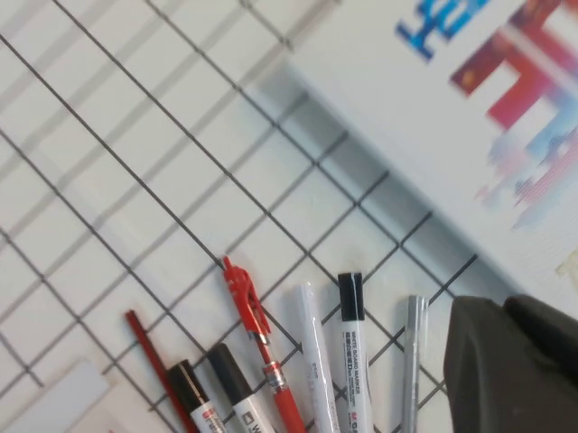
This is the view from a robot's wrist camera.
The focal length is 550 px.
the point at x=321, y=62 z-depth = 0.357m
the point at x=396, y=286 ↔ the point at x=271, y=45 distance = 0.192m
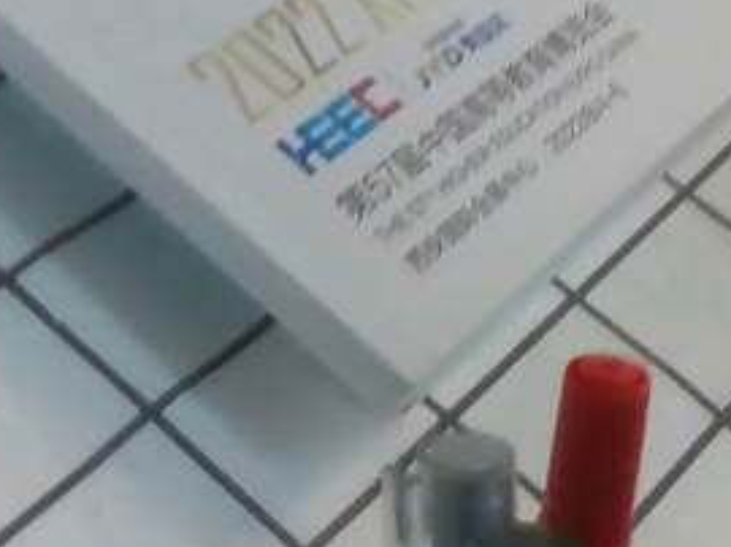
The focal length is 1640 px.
the point at x=477, y=469 z-depth = 0.164m
the point at x=477, y=469 ↔ the point at x=6, y=296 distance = 0.163m
